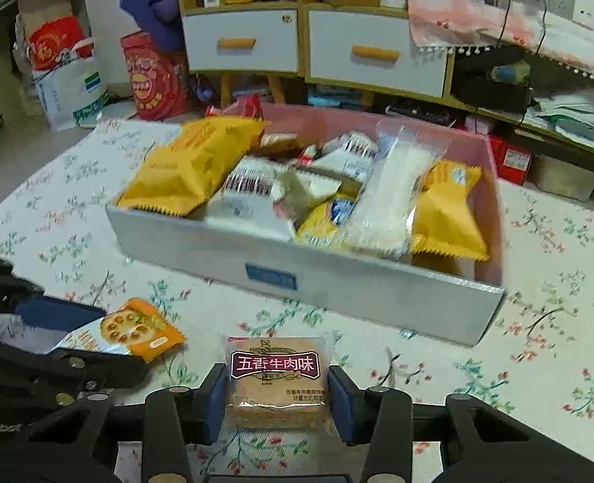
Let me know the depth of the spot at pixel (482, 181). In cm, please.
27.2 cm
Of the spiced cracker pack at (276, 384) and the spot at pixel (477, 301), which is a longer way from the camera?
the spot at pixel (477, 301)
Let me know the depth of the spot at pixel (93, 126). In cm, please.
132.8 cm
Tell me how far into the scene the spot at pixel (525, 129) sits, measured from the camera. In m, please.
0.814 m
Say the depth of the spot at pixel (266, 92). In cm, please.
110.5 cm
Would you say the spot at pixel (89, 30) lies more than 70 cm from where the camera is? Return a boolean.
true
